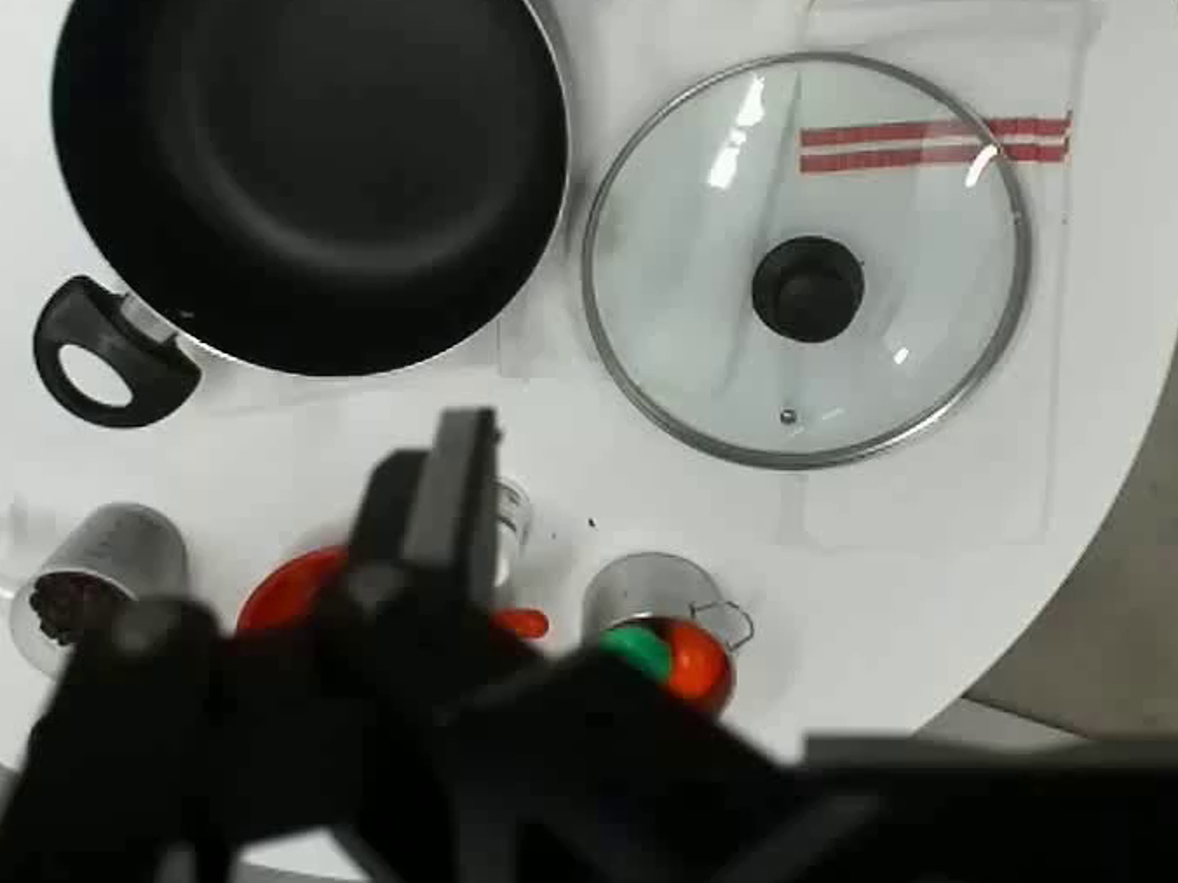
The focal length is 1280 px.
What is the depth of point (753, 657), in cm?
83.6
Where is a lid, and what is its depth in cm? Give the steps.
Pixel: (689, 272)
Edges: (640, 408), (969, 112)
Size in pixels = sqrt((969 - 640)^2 + (408 - 112)^2) = 443 px
Real size: about 25.0 cm
Distance from the camera = focal length * real size / size in pixels = 1280 * 25.0 / 443 = 72.2 cm
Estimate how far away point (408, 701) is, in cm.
10.1
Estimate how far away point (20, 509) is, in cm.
80.1
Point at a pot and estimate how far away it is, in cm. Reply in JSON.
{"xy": [312, 126], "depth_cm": 69.7}
